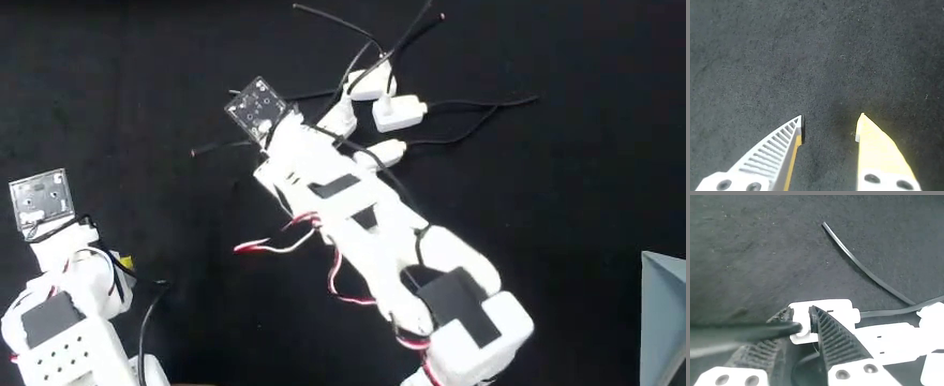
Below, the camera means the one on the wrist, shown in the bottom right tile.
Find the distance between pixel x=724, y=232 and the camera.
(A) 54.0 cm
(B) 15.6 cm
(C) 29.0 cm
B
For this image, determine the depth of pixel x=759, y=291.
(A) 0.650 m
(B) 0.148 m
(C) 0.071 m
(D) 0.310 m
B
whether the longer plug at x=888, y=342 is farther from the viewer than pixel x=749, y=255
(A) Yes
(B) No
B
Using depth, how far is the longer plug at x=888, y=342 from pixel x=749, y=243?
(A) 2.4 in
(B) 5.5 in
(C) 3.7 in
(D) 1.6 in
B
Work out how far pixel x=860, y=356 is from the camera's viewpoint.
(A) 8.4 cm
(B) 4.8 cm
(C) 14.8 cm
A
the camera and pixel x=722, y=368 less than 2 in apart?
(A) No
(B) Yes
A
